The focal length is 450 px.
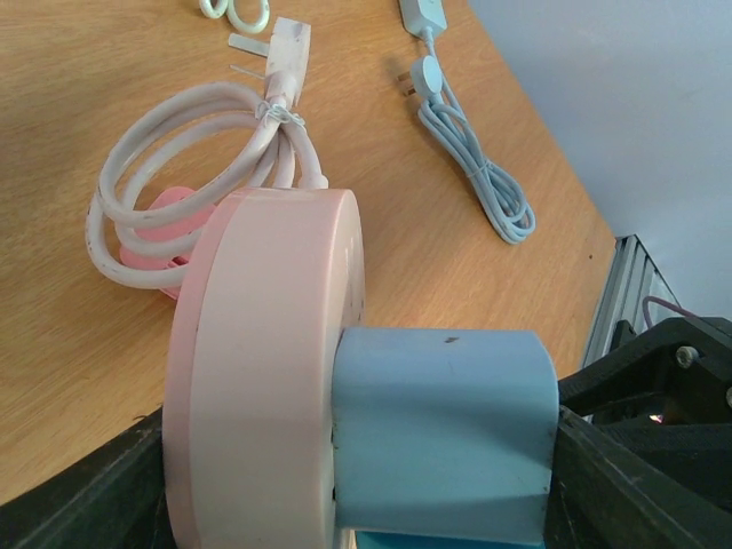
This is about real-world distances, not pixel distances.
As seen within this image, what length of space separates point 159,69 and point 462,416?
0.973 feet

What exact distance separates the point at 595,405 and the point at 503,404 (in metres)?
0.081

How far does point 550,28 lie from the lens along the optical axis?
619mm

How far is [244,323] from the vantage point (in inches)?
3.11

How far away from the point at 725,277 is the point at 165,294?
2.674 feet

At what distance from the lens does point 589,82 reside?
2.076 ft

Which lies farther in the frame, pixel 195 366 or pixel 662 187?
pixel 662 187

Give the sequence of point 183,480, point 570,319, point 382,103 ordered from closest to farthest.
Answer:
point 183,480 → point 382,103 → point 570,319

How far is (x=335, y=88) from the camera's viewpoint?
38.5 centimetres

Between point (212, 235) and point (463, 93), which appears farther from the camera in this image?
point (463, 93)

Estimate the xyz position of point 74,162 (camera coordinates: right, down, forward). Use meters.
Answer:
(-0.153, -0.058, 0.237)

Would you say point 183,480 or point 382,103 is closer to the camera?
point 183,480

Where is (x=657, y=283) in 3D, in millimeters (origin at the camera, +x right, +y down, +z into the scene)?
(482, 20, 726)

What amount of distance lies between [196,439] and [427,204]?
14.22 inches

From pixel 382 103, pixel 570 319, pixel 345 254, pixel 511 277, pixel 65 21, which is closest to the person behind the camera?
pixel 345 254

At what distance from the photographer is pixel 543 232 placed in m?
0.539

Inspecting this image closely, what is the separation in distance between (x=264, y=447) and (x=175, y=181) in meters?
0.232

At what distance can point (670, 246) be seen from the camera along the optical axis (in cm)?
71.1

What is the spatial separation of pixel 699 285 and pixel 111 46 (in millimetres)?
851

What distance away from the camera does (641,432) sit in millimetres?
116

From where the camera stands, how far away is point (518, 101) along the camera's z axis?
2.026ft

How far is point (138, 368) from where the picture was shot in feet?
0.738

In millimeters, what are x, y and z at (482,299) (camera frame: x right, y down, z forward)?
(112, 26, 420)
